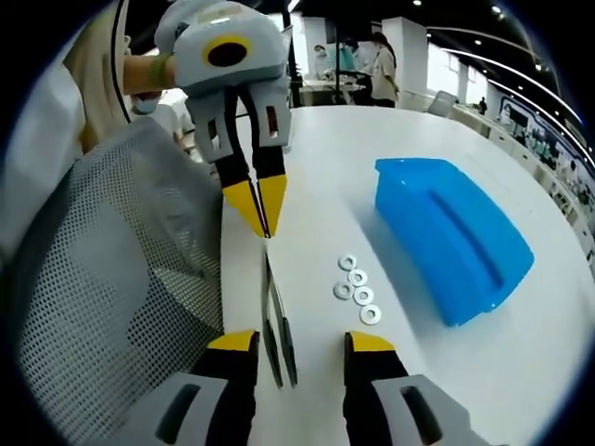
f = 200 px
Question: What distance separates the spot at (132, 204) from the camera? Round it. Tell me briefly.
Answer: Depth: 5 in.

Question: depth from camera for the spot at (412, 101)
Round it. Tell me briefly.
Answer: It's roughly 93 in from the lens.

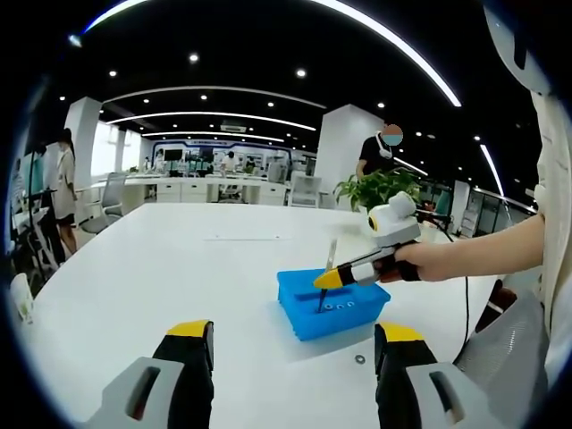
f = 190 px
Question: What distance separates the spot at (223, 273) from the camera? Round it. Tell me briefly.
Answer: Depth: 15 in.

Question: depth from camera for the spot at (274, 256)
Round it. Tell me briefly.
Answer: It's roughly 20 in from the lens.

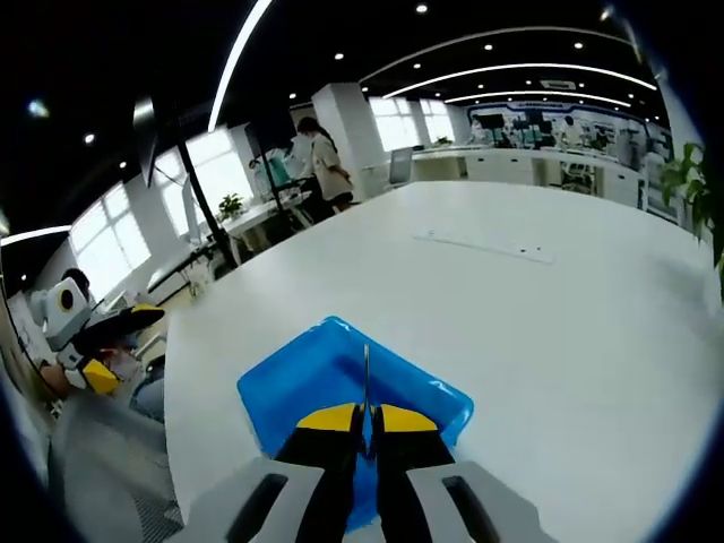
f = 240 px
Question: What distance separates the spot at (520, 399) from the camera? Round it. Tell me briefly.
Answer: Depth: 6 in.

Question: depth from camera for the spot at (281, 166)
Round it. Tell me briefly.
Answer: It's roughly 60 in from the lens.

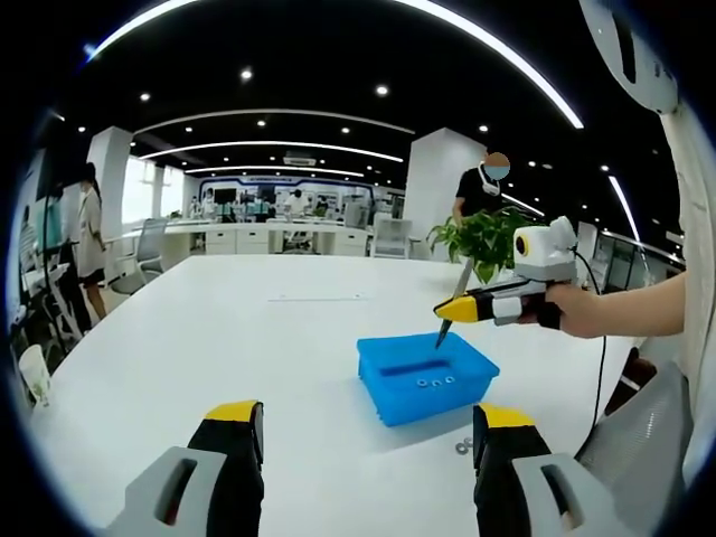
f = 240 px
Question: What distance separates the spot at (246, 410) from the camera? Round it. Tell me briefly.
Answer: Depth: 3 in.

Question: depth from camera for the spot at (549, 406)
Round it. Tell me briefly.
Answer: It's roughly 10 in from the lens.

